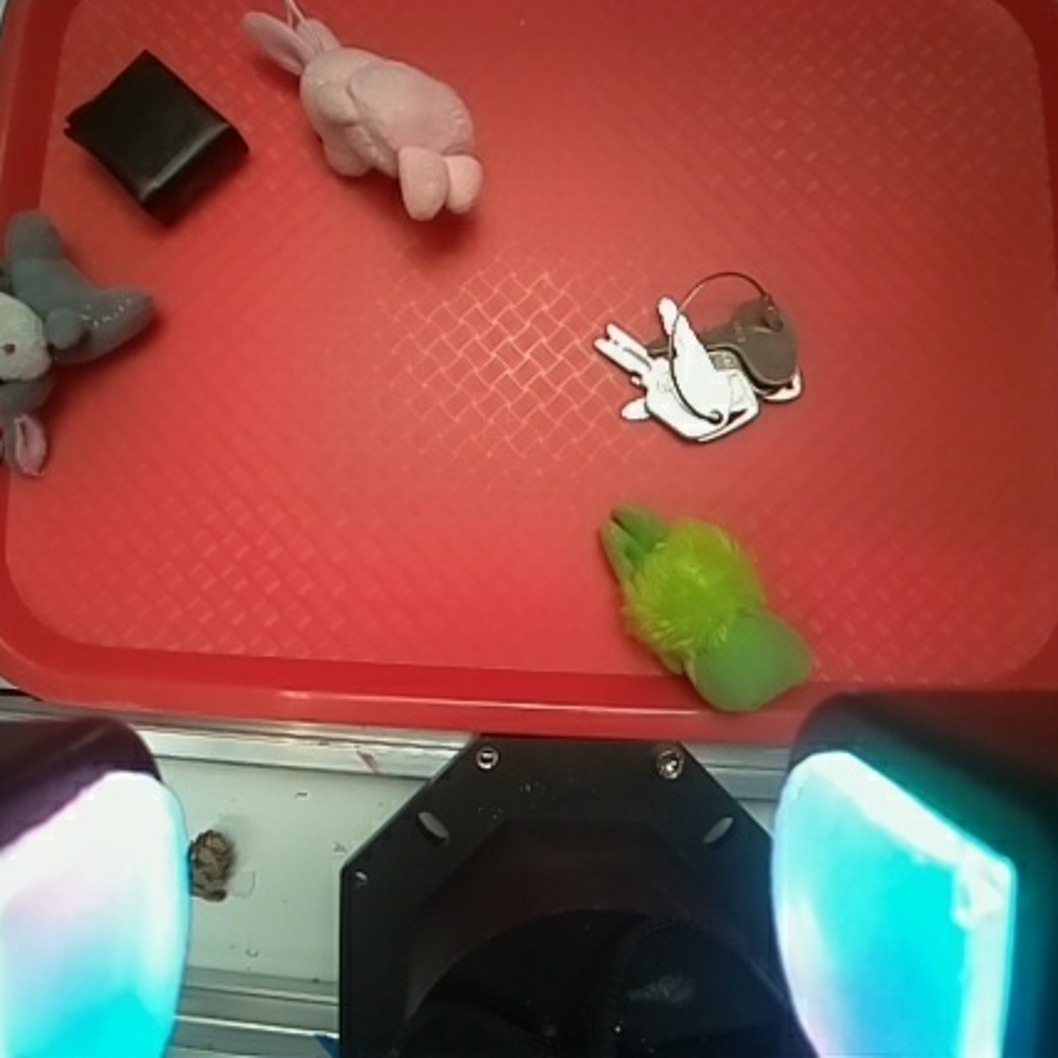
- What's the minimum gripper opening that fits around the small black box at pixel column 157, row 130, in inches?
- ~2.2 in
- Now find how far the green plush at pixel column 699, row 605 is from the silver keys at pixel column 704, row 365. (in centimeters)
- ~8.8 cm
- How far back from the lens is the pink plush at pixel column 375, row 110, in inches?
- ~10.8 in
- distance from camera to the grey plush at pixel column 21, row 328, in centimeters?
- ~27.1 cm
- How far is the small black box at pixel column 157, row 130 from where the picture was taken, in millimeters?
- ~293 mm
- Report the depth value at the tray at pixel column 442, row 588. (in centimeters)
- ~29.0 cm
